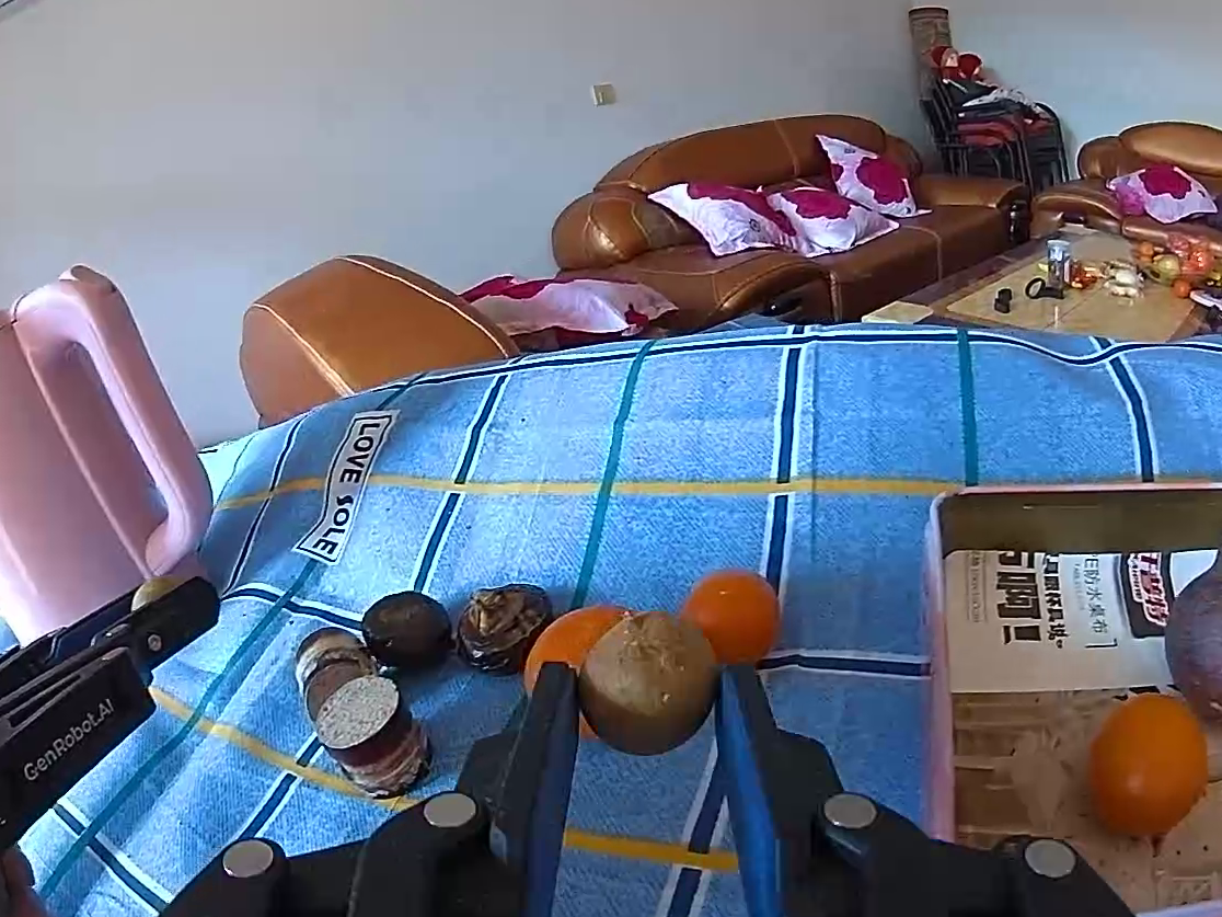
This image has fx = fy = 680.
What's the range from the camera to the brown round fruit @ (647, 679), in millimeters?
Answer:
Roughly 113 mm from the viewpoint.
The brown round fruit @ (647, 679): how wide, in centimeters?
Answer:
I'd say 2.6 cm.
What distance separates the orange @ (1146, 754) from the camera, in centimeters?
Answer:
12.4 cm from the camera.
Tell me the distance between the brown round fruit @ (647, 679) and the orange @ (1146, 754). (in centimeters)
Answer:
Around 13.0 cm, point to point.
